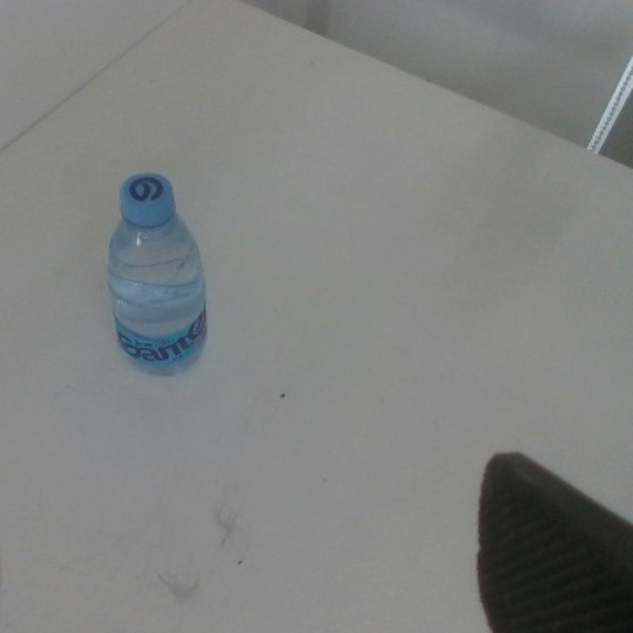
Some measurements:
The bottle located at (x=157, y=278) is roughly 6 cm across.
